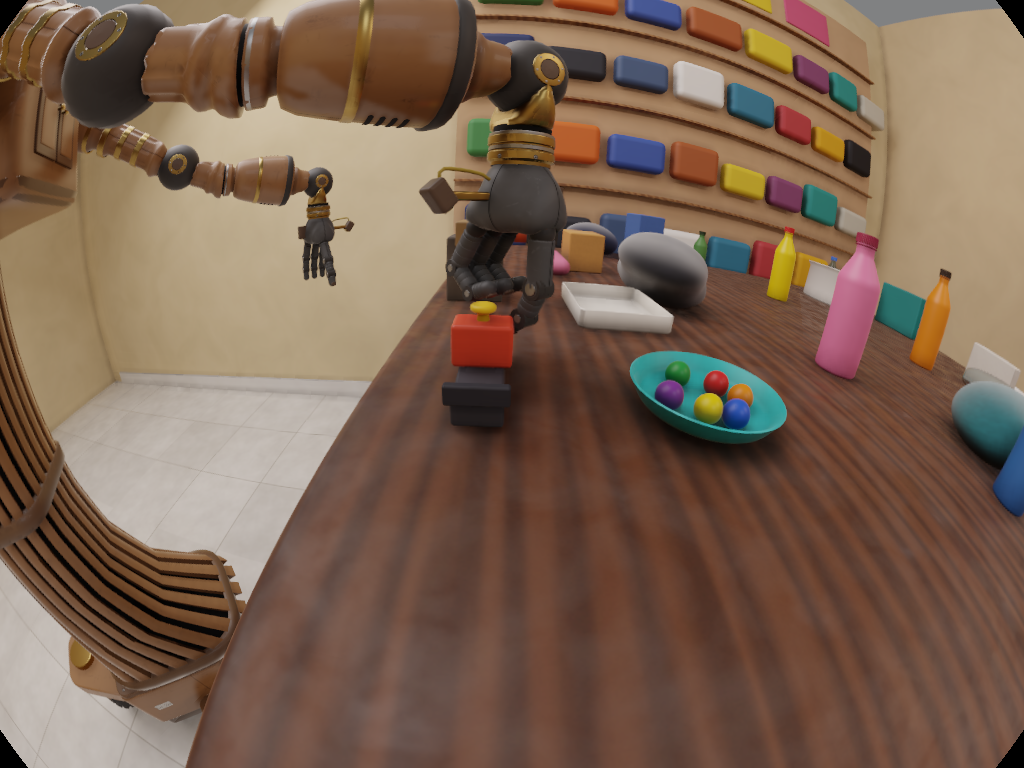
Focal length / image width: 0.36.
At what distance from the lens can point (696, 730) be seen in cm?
8.7

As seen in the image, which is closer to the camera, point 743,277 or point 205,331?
point 743,277

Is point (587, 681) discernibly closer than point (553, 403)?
Yes

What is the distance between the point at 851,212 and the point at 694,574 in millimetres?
2443

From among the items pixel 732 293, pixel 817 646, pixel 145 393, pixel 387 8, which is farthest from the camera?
pixel 145 393

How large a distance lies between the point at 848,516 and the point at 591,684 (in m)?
0.225

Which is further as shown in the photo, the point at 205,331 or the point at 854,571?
the point at 205,331

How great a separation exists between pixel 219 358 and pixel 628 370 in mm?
2461

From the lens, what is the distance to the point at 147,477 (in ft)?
3.737

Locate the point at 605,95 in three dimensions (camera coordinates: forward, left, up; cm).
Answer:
(123.2, -40.2, 124.1)

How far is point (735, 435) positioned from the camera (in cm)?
23.4

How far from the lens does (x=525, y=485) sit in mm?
222

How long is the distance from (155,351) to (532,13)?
3.077 meters

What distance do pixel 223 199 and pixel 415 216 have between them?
1.152 m

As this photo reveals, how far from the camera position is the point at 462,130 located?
4.300 feet

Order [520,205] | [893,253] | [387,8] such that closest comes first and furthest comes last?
[387,8]
[520,205]
[893,253]

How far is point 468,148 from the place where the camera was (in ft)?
4.294

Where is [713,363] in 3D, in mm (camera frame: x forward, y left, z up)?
(351, -211, 21)

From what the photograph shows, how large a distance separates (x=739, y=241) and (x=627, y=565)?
1.903 m

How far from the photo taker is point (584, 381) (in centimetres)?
35.3

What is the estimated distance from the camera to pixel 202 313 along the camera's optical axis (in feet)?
5.590

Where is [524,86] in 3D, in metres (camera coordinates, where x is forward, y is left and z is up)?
(0.232, -0.010, 0.239)

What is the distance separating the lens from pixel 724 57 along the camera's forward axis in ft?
3.448
